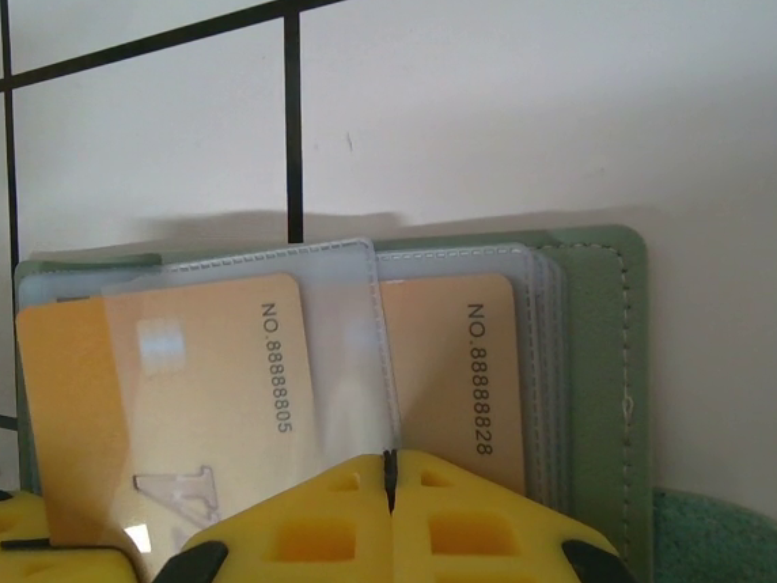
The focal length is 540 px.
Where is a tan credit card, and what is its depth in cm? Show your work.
Location: (453, 329)
Edge pixels: (397, 390), (518, 382)
Apparent size = sqrt((518 - 397)**2 + (390 - 382)**2) = 121 px
True size ~ 2.1 cm
Distance from the camera = focal length * true size / apparent size = 540 * 2.1 / 121 = 9.4 cm
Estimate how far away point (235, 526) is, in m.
0.067
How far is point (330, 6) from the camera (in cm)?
10.6
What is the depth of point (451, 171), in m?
0.097
